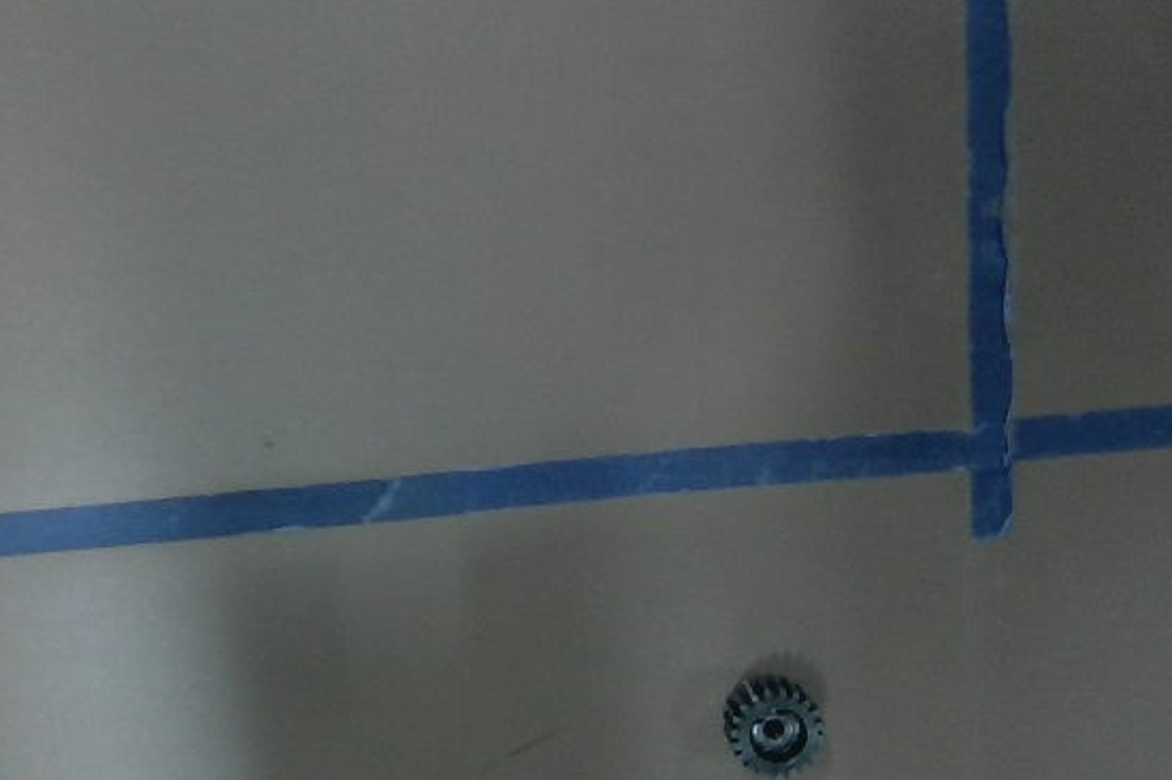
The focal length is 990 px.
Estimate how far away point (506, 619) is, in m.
0.232
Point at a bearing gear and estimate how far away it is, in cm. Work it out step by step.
Location: (776, 729)
Endpoints: (774, 676), (774, 776)
Apparent size = 776 − 676 = 100 px
Physical size ≈ 2.4 cm
Depth = focal length × physical size / apparent size = 990 × 2.4 / 100 = 23.8 cm
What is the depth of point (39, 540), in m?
0.228
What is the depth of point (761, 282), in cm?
22.2
